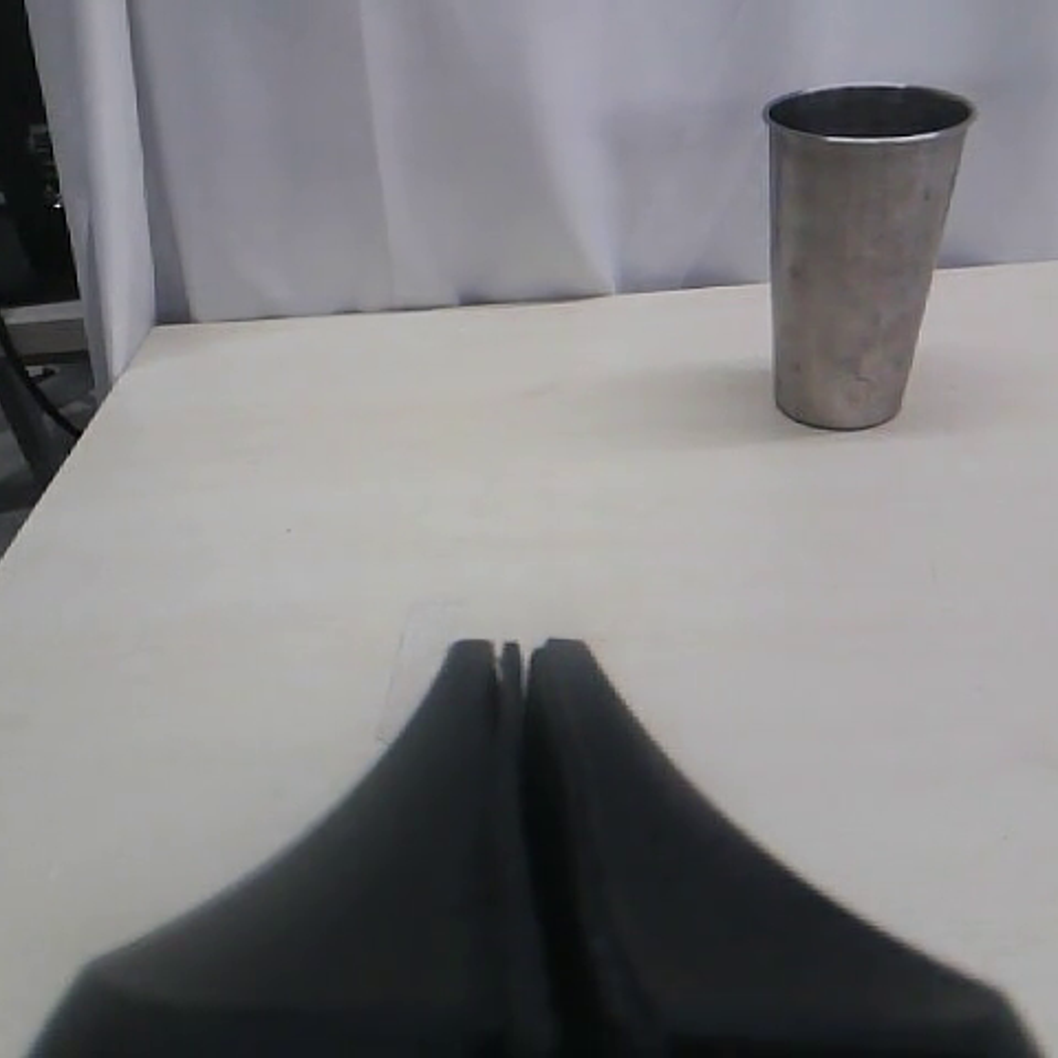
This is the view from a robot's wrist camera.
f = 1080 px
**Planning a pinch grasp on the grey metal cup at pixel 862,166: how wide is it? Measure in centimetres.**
About 7.0 cm.

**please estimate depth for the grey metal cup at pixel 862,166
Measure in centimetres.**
About 44.4 cm.

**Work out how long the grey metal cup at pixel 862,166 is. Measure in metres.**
About 0.158 m.

